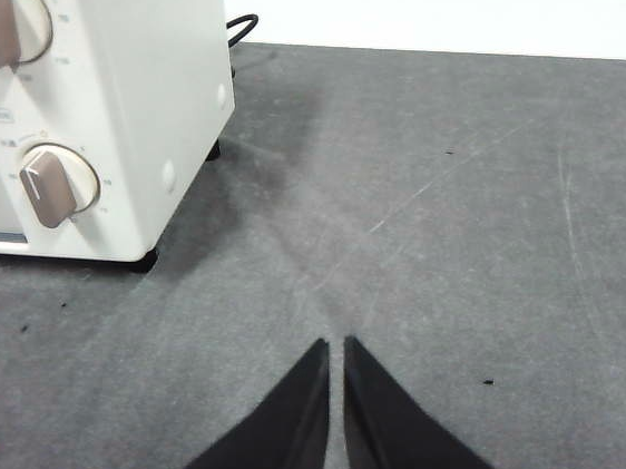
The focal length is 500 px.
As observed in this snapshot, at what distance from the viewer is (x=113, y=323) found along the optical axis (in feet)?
0.91

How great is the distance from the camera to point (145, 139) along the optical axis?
262mm

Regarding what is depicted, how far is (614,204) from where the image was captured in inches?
14.54

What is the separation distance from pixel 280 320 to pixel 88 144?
0.13 meters

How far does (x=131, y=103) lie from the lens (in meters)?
0.24

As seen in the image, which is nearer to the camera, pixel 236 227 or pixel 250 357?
pixel 250 357

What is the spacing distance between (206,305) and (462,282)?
15.3 centimetres

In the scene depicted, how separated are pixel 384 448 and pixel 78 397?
0.21 metres

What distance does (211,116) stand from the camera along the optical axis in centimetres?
36.9

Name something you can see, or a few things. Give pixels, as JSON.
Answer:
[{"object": "black power cord", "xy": [253, 20]}]

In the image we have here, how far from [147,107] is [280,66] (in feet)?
1.23

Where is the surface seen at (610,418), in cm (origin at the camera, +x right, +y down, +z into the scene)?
(13.7, 8.5, 22.7)

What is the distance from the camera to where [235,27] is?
0.64 metres

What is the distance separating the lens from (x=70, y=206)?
0.25 metres

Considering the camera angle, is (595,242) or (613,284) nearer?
(613,284)

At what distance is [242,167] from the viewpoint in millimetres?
414

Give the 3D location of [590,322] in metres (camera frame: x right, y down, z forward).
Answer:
(0.155, 0.049, 0.275)

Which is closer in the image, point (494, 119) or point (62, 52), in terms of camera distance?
point (62, 52)
